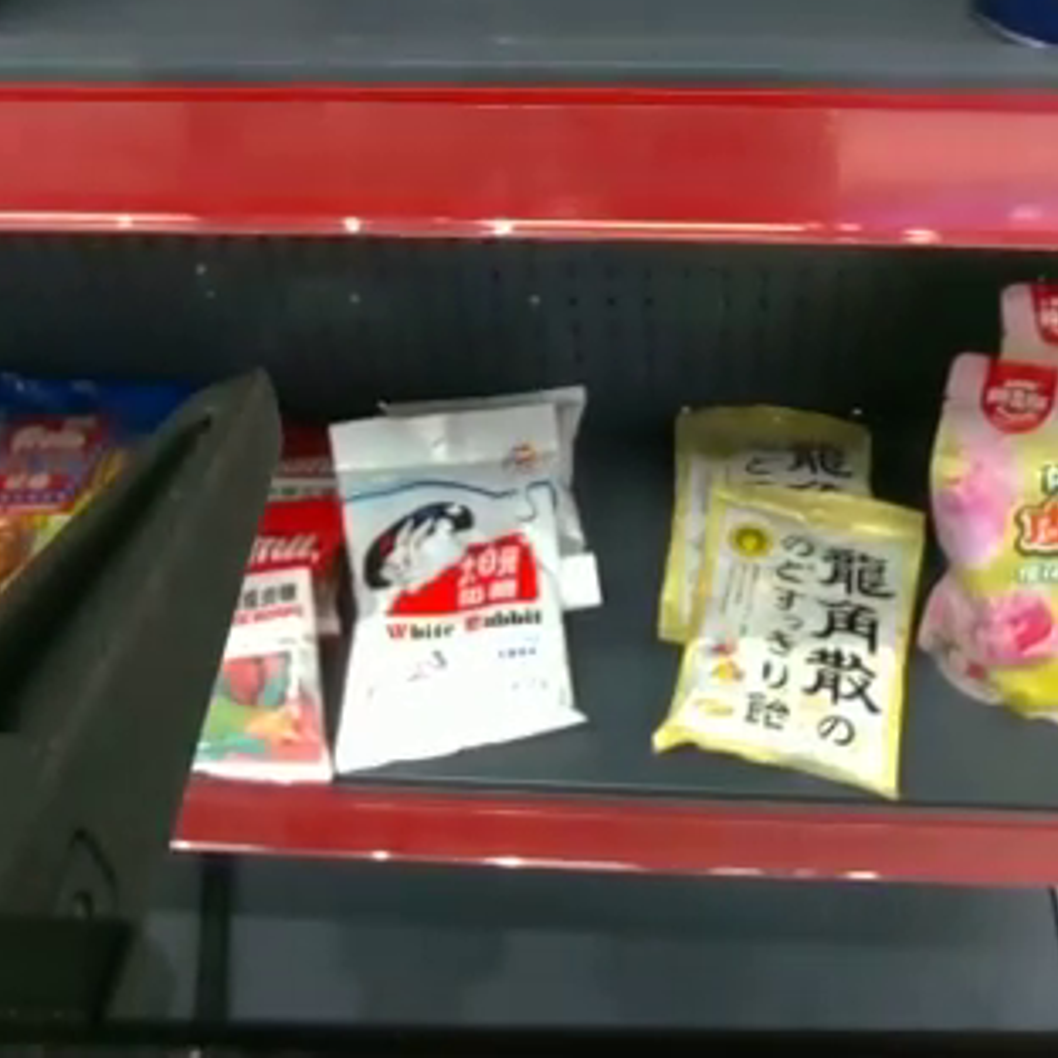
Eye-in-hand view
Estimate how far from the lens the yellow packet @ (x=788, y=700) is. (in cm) ~62.2 cm
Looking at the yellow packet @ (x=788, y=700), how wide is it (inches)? ~4.6 in
